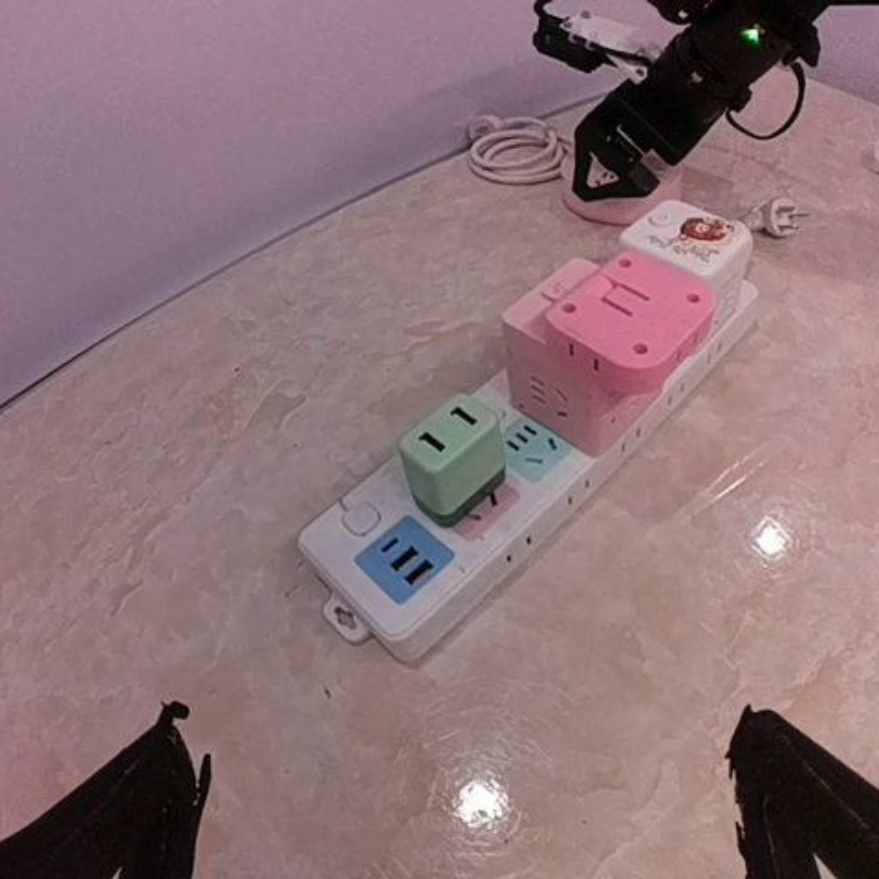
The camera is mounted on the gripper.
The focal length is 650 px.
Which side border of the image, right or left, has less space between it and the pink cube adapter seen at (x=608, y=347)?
right
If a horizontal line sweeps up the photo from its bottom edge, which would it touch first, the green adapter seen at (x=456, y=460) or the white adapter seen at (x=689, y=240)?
the green adapter
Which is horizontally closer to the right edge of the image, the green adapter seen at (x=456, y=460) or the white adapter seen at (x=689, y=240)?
the white adapter
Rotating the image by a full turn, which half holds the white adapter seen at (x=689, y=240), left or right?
right
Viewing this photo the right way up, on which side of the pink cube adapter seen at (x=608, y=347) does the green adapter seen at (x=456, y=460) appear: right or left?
left
